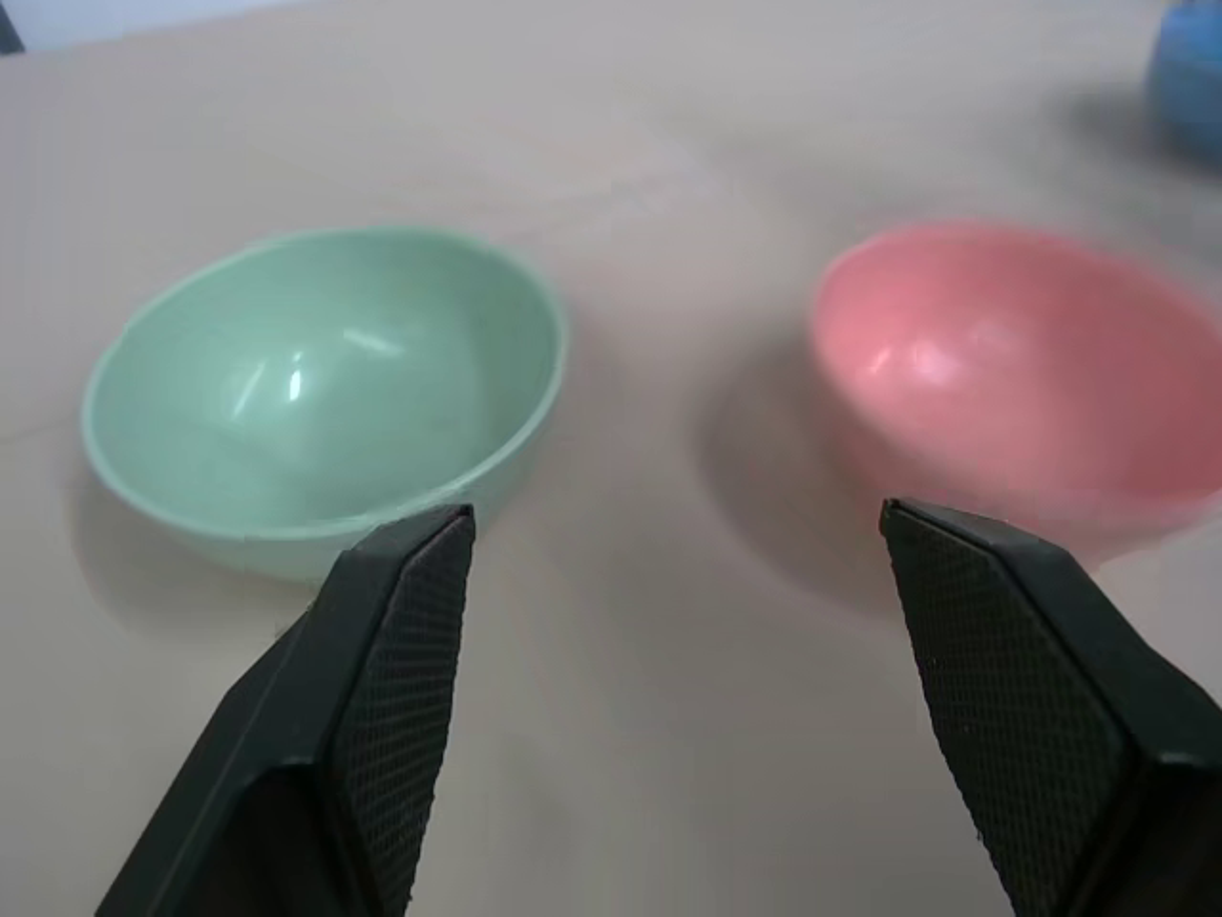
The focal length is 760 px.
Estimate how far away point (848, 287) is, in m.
0.260
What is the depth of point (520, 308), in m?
0.259
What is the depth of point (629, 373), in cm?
29.2
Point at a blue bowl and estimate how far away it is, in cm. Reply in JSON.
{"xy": [1192, 67], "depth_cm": 39.3}
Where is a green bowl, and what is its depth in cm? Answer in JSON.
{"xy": [325, 392], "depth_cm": 27.1}
